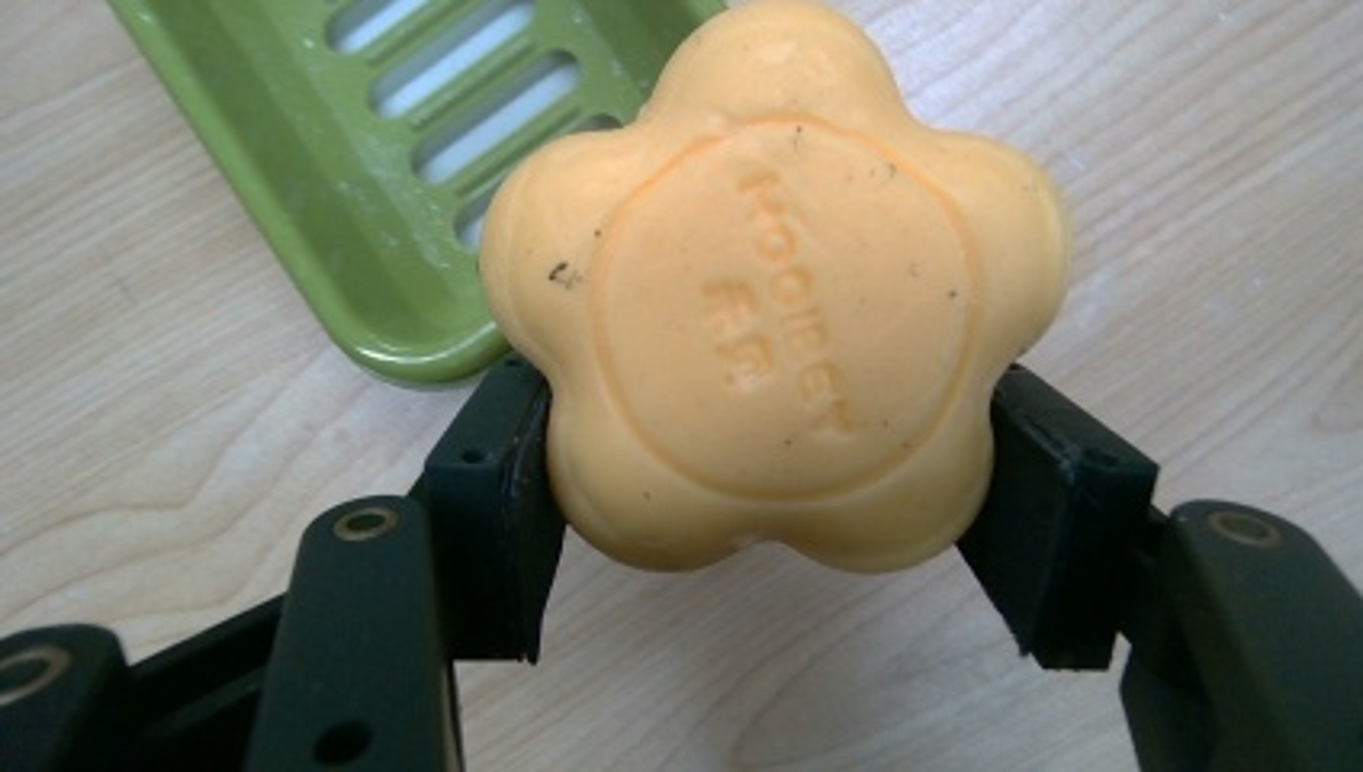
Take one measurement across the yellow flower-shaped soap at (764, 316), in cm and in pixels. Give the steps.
True span ≈ 5.5 cm
Opposite edges: (548, 149), (985, 488)
Span in pixels = √((985 - 548)² + (488 - 149)²) = 553 px
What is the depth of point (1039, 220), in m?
0.064
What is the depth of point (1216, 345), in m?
0.151
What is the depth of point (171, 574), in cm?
16.6
